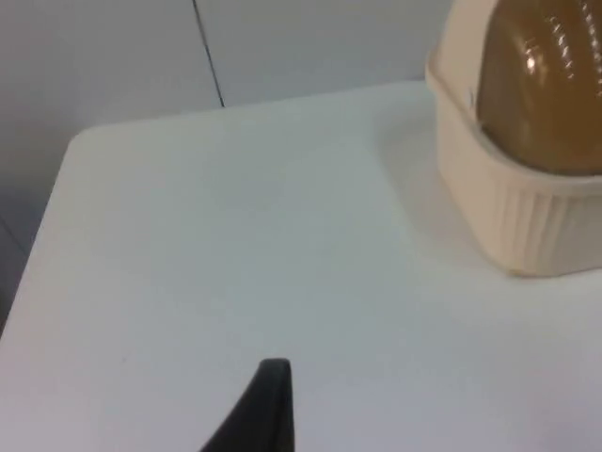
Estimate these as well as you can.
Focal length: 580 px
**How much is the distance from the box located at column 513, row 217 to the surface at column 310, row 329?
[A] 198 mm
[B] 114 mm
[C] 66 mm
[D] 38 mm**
[A] 198 mm

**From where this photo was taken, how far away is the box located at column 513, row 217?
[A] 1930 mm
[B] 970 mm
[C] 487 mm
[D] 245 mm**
[C] 487 mm

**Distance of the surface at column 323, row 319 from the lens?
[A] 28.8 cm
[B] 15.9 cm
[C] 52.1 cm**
[C] 52.1 cm

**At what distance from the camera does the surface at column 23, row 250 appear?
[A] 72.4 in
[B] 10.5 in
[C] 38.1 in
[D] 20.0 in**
[C] 38.1 in

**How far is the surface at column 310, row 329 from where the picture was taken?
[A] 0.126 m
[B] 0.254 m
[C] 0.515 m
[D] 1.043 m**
[C] 0.515 m

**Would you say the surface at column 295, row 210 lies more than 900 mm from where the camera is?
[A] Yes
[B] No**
[B] No

